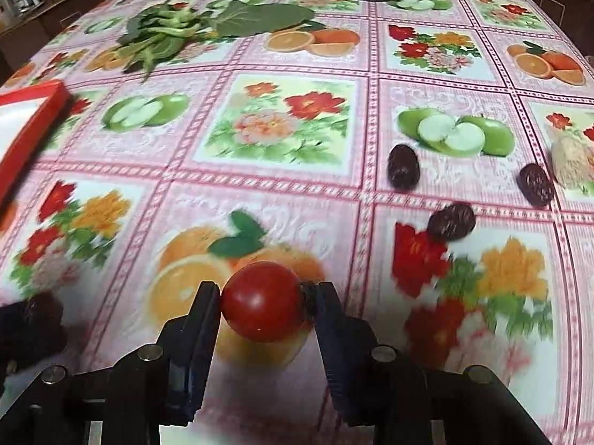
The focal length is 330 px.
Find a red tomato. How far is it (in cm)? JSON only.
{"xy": [263, 300], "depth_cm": 10.8}
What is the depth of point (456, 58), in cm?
23.6
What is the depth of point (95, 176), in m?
0.22
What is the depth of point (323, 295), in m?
0.11
